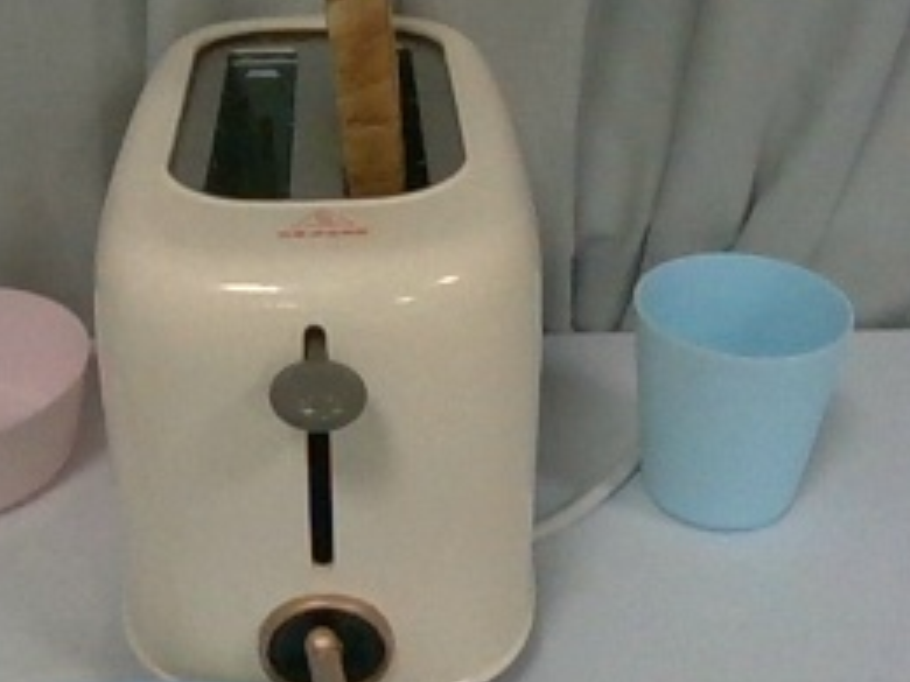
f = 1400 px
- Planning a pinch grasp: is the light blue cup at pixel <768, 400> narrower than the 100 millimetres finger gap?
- Yes.
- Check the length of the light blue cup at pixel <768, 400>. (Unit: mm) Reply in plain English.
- It comes to about 101 millimetres.
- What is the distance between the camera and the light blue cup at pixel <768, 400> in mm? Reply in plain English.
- Roughly 470 millimetres.
